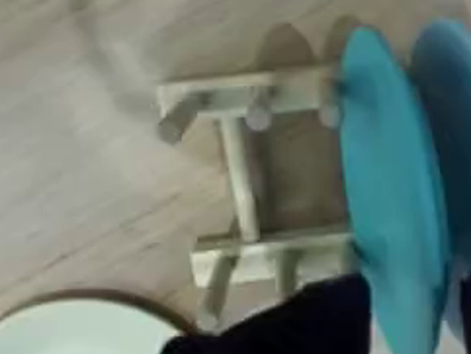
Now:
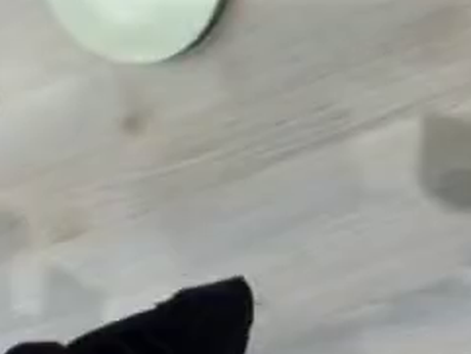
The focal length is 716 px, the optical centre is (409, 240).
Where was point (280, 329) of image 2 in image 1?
out of view
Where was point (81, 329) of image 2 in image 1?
out of view
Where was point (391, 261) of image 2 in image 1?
out of view
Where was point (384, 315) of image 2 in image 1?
out of view
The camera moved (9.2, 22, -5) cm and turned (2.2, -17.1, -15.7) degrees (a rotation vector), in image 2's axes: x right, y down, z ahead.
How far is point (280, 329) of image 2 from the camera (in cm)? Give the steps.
In image 1: out of view, so can't triangulate
Estimated depth ≈ 43.9 cm
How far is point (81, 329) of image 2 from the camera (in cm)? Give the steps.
In image 1: out of view, so can't triangulate
Estimated depth ≈ 47.6 cm
